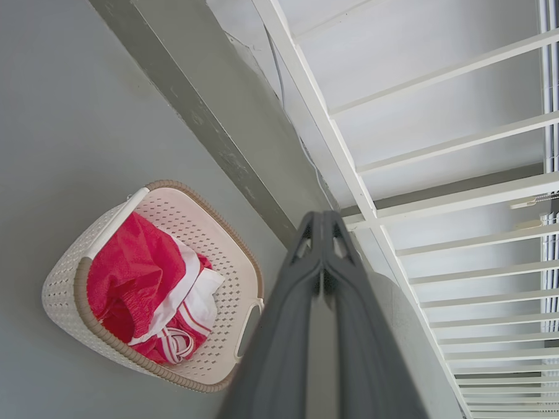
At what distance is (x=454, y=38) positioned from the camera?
2.440 ft

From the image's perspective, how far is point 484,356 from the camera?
131.9 centimetres

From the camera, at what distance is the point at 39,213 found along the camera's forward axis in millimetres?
421

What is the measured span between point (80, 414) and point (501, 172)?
4.005 ft

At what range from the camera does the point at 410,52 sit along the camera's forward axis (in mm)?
799

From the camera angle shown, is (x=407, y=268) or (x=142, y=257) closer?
(x=142, y=257)

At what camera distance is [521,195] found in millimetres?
745

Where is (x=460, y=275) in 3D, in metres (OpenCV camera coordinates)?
(0.668, 0.246, 1.050)

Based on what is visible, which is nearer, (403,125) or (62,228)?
(62,228)

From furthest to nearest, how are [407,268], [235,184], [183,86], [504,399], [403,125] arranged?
[504,399], [407,268], [403,125], [235,184], [183,86]

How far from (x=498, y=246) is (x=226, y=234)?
1.041 meters

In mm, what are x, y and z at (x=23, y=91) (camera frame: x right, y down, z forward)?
(-353, -163, 432)

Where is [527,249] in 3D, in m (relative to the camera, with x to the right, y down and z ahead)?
(0.911, 0.150, 1.008)

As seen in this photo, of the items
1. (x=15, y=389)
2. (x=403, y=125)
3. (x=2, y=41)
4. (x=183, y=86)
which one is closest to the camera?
(x=15, y=389)

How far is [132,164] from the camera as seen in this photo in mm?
552

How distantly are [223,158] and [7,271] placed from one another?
438 mm

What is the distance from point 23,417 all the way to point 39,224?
0.755ft

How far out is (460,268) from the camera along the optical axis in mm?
1172

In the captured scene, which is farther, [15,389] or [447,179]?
[447,179]

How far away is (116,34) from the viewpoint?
1.864ft

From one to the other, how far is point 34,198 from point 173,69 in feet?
1.086

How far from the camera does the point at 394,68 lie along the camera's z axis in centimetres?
83.8

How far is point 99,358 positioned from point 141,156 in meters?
0.331
